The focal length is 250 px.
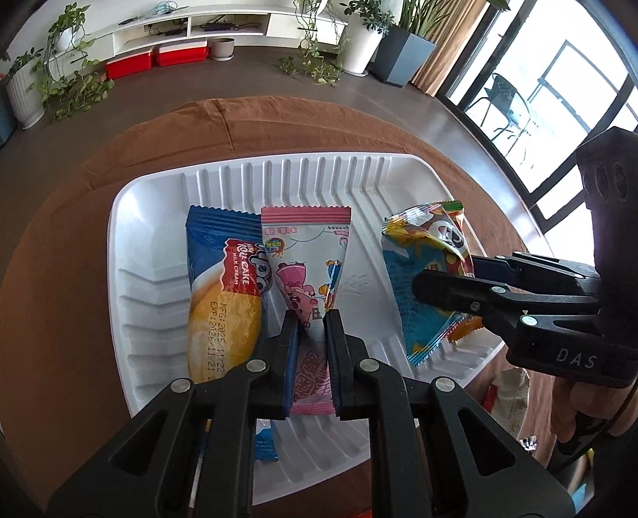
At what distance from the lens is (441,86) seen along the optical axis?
2.15 m

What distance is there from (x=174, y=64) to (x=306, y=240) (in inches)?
85.18

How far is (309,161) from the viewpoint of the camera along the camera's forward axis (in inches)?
8.29

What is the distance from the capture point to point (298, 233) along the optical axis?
115mm

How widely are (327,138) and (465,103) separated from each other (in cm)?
297.3

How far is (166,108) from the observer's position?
38.36 inches

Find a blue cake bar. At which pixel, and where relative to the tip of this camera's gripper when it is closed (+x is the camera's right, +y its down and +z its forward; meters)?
(223, 287), offset (-0.049, -0.017, -0.003)

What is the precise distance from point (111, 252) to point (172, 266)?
0.167ft

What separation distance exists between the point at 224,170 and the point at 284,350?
0.16 metres

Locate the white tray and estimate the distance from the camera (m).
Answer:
(279, 171), 0.207 m

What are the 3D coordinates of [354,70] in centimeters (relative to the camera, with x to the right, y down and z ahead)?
(37.9, -174.3, 182.4)

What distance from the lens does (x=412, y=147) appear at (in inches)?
13.40

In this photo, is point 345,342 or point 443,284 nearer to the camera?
point 345,342

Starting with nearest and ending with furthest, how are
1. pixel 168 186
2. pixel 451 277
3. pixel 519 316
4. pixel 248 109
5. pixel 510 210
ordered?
1. pixel 519 316
2. pixel 451 277
3. pixel 168 186
4. pixel 248 109
5. pixel 510 210

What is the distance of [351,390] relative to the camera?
69 mm

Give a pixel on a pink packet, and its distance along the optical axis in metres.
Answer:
(305,259), 0.112 metres

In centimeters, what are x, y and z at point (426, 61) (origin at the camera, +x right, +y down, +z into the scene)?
(124.1, -213.0, 186.6)

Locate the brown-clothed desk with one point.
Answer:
(60,259)

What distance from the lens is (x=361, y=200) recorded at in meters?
0.24

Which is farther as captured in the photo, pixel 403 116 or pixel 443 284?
pixel 403 116

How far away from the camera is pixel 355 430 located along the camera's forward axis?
0.14m
